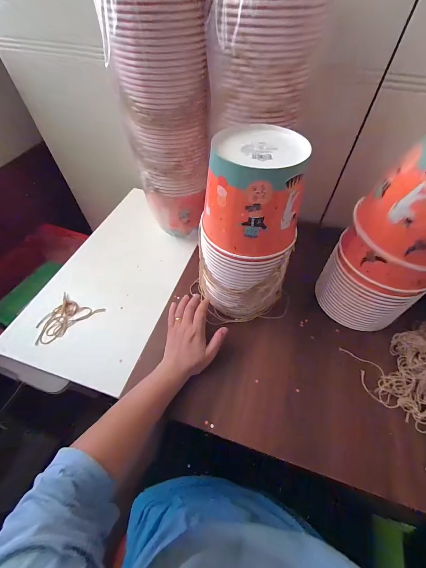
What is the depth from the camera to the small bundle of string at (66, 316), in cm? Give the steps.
Edge pixels: (37, 345), (99, 308)
Real span parallel to the image plane ≈ 14.9 cm
Apparent span = √((99 - 37)² + (345 - 308)²) = 72 px
Focal length ≈ 250 px
Distance from the camera = focal length · real span / apparent span = 250 · 14.9 / 72 = 51.7 cm
